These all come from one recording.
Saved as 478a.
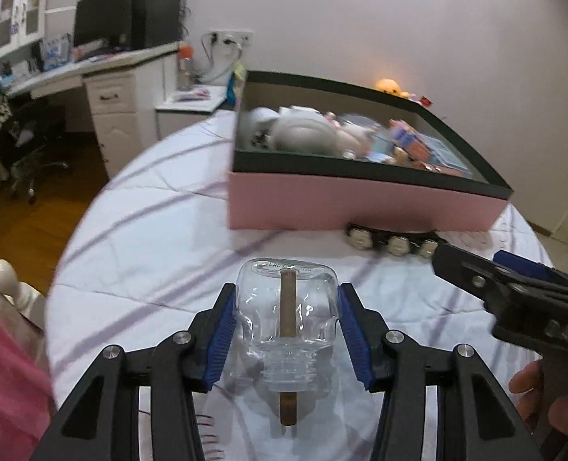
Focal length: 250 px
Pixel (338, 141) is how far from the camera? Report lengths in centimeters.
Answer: approx. 16.1 cm
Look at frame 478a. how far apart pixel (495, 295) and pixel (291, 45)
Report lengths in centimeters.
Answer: approx. 140.1 cm
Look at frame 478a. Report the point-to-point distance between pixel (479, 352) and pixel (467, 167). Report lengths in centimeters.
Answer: approx. 22.6 cm
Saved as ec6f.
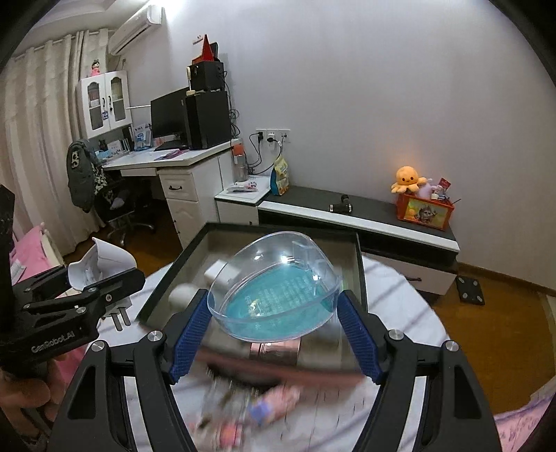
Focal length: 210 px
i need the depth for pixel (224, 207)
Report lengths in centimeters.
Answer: approx. 132.4 cm
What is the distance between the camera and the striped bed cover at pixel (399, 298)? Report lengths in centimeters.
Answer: approx. 29.1 cm
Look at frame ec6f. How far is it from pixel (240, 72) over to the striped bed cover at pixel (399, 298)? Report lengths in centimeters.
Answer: approx. 153.8 cm
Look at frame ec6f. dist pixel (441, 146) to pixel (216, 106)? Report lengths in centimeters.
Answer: approx. 141.0 cm
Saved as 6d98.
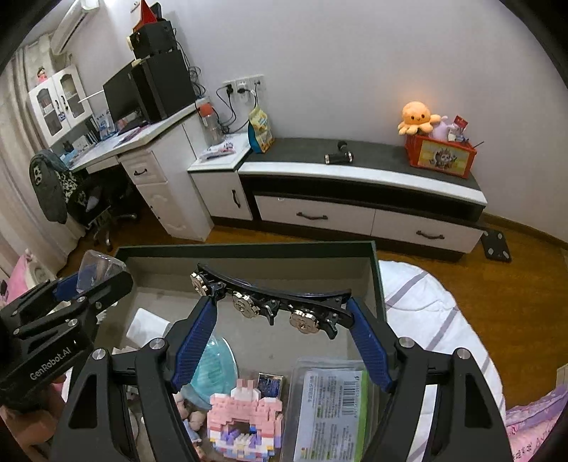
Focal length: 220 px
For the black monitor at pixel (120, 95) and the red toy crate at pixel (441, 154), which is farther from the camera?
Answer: the black monitor
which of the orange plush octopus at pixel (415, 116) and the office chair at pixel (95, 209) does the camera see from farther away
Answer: the office chair
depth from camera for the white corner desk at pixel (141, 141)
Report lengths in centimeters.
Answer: approx. 76.8 cm
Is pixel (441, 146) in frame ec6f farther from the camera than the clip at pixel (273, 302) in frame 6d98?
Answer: yes
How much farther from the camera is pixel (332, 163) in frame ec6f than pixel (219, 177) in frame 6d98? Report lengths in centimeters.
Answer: 23.6 cm
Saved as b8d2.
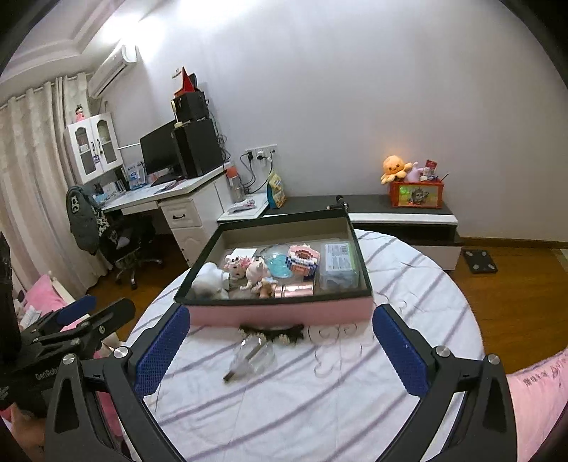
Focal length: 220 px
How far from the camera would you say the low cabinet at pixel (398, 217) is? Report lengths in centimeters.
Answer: approx. 106.2 cm
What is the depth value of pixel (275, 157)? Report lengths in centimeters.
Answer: approx. 144.7 cm
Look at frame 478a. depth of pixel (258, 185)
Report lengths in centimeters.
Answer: approx. 14.6 cm
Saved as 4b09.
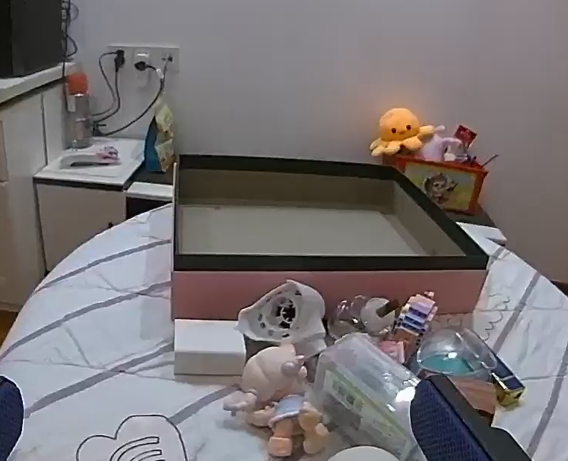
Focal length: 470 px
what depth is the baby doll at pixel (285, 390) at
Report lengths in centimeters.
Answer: approx. 28.2 cm
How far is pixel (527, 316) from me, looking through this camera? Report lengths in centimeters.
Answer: approx. 42.9 cm
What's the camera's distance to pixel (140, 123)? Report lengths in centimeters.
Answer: approx. 158.4 cm
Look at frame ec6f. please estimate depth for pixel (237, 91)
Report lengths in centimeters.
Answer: approx. 122.0 cm
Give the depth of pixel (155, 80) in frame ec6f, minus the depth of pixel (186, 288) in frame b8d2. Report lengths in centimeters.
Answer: 103.2 cm
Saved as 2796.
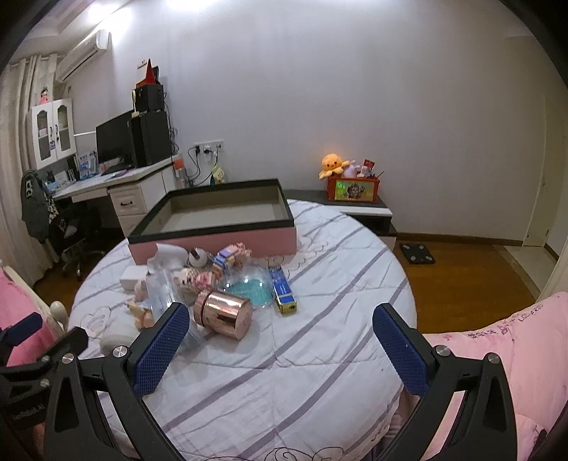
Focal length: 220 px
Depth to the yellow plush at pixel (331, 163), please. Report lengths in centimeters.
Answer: approx. 128.2 cm
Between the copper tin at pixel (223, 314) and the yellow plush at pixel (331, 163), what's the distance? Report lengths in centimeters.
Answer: approx. 127.7 cm
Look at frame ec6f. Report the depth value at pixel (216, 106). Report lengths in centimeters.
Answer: approx. 114.6 cm
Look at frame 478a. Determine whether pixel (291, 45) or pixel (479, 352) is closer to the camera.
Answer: pixel (479, 352)
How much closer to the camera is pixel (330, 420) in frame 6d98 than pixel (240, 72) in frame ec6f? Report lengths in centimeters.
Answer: 101.4 cm
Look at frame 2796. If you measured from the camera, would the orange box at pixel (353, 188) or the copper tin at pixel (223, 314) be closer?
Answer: the copper tin
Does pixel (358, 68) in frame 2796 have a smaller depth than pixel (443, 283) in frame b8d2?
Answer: no
